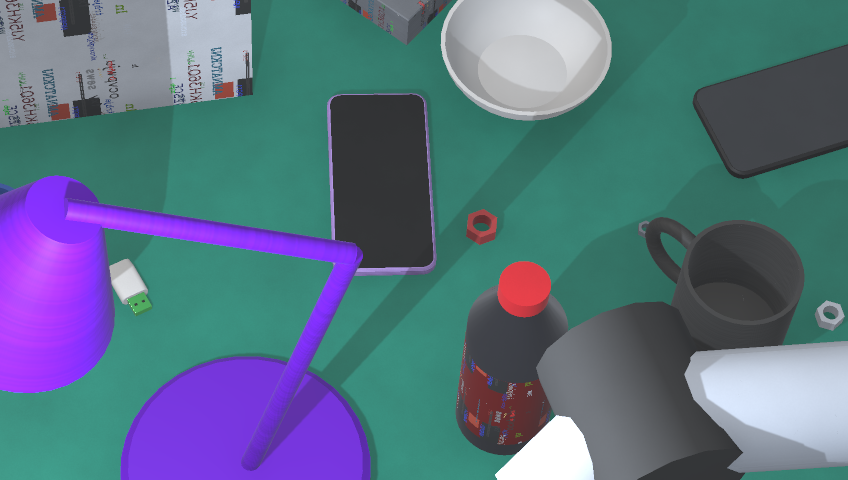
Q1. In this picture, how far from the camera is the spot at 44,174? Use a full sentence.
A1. The photo places the spot at 44,174 at a depth of 1.57 m.

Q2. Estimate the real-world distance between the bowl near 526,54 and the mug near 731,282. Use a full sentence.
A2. The mug near 731,282 lies at a distance from the bowl near 526,54 of about 0.22 m.

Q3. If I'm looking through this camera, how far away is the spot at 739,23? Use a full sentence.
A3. The scene depth at the spot at 739,23 is 1.66 m.

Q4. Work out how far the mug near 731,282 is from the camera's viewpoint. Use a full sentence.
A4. Looking through the camera, the mug near 731,282 is about 1.55 m away.

